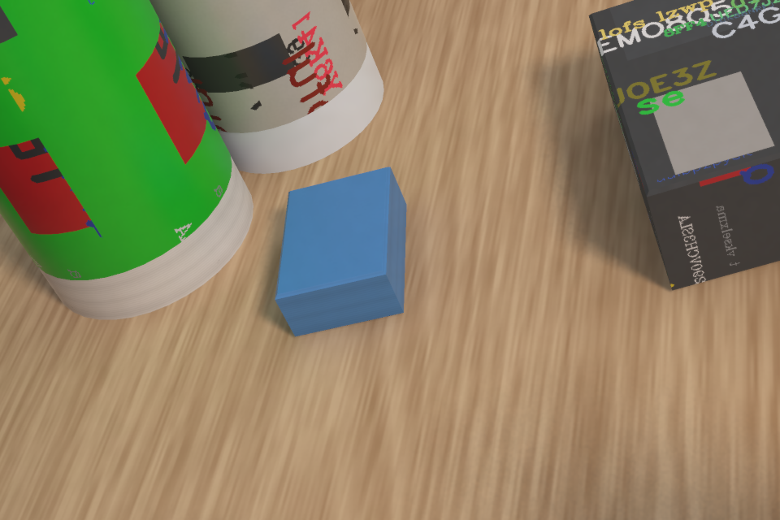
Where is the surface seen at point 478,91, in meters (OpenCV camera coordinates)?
(0.025, -0.047, 0.374)

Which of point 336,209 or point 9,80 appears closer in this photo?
point 9,80

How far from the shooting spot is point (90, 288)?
0.346 m

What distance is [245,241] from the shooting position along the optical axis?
1.179 ft

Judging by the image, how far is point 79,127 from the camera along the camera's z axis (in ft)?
1.030

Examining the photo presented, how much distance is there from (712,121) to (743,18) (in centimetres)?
3.6

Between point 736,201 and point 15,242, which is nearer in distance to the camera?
point 736,201

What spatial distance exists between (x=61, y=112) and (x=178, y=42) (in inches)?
2.08

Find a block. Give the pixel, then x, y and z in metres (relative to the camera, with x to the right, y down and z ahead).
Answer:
[343, 253], at (-0.011, -0.002, 0.319)

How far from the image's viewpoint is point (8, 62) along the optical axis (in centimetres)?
30.0

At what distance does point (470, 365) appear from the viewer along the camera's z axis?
30.0 centimetres

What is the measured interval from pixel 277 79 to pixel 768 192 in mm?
137

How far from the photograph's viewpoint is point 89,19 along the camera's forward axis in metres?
0.305

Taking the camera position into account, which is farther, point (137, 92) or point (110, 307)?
point (110, 307)

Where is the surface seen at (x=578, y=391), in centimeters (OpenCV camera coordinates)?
(4.0, 2.8, 28.4)

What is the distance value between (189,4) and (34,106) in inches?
2.12

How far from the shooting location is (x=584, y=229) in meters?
0.319

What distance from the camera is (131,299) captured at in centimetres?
34.8
